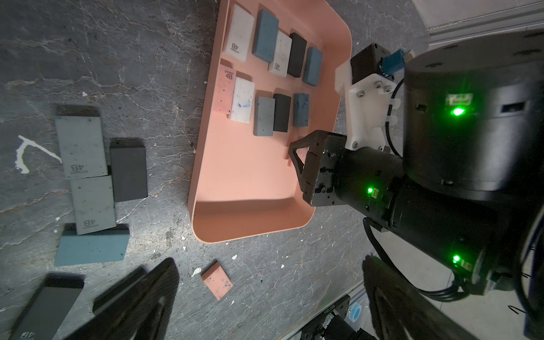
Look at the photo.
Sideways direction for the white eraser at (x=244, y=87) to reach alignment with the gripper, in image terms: right.
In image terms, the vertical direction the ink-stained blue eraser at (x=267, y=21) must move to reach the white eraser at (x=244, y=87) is down.
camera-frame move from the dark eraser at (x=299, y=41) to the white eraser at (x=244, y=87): 3 inches to the left, 3 inches down and 1 inch back
